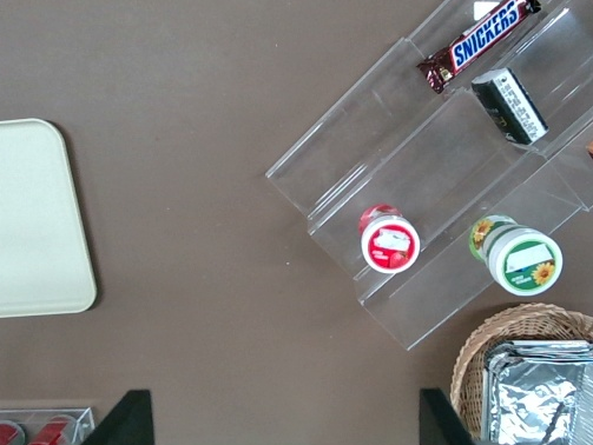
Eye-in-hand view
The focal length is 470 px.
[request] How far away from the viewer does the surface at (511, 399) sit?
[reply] 58.9cm.
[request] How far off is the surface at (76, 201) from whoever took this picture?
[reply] 62.0cm.
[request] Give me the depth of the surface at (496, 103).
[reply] 42.5cm.
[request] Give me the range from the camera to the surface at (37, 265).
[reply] 64.6cm.
